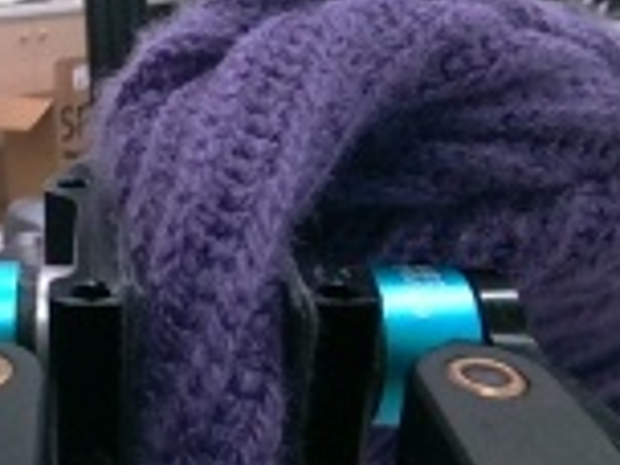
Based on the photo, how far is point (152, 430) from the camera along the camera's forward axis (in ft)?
0.276

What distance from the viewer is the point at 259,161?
0.089 m

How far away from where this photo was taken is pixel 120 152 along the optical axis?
0.093 m

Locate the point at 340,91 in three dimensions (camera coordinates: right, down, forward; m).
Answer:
(0.003, -0.014, 0.094)

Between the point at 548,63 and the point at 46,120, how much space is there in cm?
308.7

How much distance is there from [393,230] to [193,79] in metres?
0.031

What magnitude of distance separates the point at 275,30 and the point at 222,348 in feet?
0.112

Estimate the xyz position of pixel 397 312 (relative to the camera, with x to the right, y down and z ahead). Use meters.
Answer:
(0.008, 0.008, 0.089)

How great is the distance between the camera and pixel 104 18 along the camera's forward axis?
55.89 inches

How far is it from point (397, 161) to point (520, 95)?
0.048 feet

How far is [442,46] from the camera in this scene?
10.1 centimetres

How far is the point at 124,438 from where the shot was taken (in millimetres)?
84

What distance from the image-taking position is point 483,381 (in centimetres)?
8.2

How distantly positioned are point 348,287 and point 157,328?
19mm

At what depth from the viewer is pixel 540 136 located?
0.107 metres

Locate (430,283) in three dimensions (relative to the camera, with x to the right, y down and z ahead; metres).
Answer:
(0.011, 0.005, 0.093)

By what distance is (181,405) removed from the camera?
0.083 m

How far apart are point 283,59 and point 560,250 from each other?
39 mm
